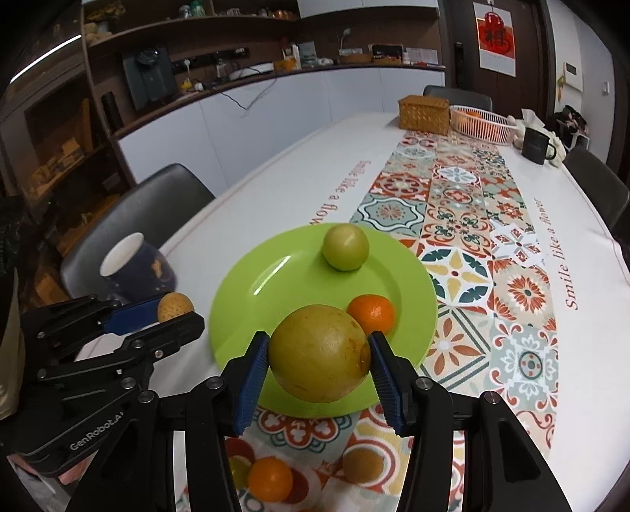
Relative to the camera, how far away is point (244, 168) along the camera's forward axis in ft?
3.611

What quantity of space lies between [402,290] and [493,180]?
1.238ft

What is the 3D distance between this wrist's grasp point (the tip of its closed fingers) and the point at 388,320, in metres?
0.077

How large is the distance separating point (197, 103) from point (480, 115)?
3.596ft

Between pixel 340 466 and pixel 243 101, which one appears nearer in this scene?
pixel 340 466

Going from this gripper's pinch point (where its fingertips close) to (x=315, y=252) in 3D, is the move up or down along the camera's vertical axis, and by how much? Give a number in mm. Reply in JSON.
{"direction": "up", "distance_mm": 58}

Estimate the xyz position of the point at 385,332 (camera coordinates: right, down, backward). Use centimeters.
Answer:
(5.3, 4.9, -18.6)

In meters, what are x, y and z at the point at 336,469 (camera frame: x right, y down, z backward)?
(0.014, 0.147, -0.136)

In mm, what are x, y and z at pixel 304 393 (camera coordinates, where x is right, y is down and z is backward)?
(-7, 57, -104)

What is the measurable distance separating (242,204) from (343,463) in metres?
0.421

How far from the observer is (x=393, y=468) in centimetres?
12.9

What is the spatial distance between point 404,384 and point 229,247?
31.3cm

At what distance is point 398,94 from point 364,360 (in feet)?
6.127

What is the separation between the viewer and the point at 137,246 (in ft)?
0.784

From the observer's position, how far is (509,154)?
48.1 centimetres

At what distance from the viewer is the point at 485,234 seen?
0.910 feet

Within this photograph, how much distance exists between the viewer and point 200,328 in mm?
135

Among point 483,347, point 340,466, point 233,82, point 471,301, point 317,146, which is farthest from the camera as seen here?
point 233,82

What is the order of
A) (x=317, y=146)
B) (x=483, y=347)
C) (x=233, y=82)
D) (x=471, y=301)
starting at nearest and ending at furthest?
(x=483, y=347) → (x=471, y=301) → (x=317, y=146) → (x=233, y=82)

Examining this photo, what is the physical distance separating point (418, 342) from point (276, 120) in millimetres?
1383

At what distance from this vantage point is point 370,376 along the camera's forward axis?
0.170 meters

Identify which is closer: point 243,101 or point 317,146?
point 317,146

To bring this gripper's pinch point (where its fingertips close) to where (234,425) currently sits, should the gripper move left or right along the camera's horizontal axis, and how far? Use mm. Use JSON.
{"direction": "left", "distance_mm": 28}

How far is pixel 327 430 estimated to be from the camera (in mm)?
160

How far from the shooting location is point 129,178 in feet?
2.160

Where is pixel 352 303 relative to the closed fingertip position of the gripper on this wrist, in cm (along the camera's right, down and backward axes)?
(2.6, -1.1, -6.6)

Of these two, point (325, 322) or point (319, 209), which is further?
point (319, 209)
